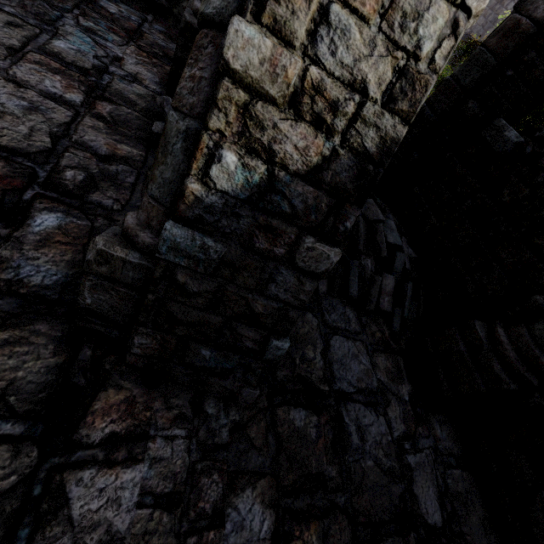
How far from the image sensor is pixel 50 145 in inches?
129

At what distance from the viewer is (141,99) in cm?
472

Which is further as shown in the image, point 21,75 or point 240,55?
point 21,75

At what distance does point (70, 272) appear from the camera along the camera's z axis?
8.68 ft

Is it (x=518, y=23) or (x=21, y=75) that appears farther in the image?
(x=518, y=23)

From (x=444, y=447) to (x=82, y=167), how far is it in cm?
642

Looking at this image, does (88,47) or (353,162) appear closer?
(353,162)

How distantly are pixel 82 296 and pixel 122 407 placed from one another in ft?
3.31

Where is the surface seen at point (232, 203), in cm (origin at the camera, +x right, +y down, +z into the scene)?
(-29, -50, 200)

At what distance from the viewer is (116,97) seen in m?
4.40

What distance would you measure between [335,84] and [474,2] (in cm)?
96

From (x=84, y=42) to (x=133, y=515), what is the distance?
675 cm

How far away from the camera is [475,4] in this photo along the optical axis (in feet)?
5.55

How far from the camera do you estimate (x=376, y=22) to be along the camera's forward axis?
1.68 m

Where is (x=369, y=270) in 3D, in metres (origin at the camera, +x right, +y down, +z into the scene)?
(1.77, -0.02, 4.94)

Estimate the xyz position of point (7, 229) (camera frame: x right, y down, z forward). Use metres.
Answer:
(-2.49, -0.40, 2.56)

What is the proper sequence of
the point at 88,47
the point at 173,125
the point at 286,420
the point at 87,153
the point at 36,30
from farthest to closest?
the point at 88,47
the point at 36,30
the point at 87,153
the point at 286,420
the point at 173,125

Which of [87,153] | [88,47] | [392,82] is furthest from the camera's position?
[88,47]

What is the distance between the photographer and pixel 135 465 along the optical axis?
2.16m

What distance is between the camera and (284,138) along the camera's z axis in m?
1.87

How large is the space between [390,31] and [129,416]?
11.2 feet

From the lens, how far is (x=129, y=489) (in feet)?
6.80

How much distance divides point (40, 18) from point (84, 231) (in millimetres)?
4370
